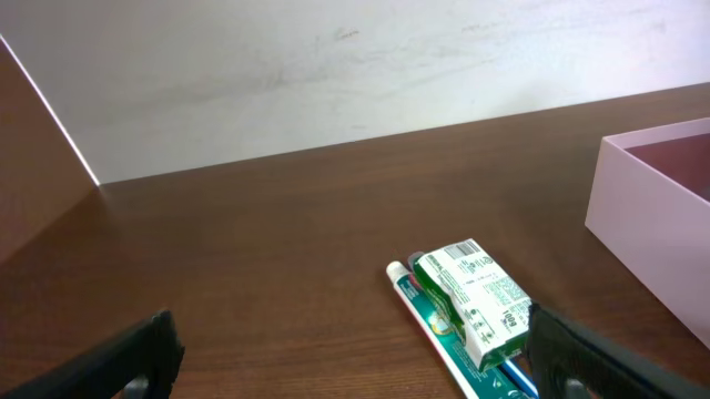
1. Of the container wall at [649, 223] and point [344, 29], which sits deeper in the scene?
point [344, 29]
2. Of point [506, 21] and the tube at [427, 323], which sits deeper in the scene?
point [506, 21]
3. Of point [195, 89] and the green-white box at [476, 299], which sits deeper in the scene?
point [195, 89]
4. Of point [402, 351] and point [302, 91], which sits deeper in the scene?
point [302, 91]
